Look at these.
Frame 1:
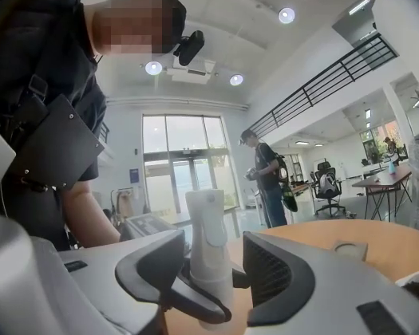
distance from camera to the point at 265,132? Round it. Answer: ~21 ft.
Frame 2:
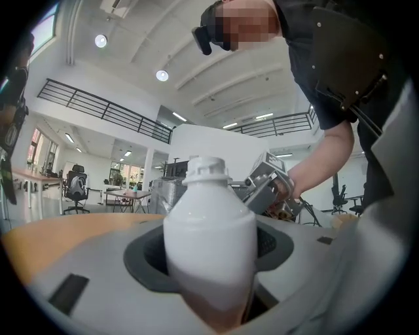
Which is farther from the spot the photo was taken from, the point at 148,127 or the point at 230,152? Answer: The point at 148,127.
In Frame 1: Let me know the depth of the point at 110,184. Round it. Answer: ~14 ft.
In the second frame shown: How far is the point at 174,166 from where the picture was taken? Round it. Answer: ~14 ft.
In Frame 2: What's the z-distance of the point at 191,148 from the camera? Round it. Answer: ~15 ft.
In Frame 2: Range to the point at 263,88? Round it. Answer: ~17 ft.
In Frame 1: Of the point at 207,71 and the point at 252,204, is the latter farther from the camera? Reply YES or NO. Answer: YES.
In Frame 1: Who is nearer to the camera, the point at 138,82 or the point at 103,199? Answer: The point at 103,199.
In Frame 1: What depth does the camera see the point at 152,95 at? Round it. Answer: ~17 ft.
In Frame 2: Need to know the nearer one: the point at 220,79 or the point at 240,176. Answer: The point at 240,176.
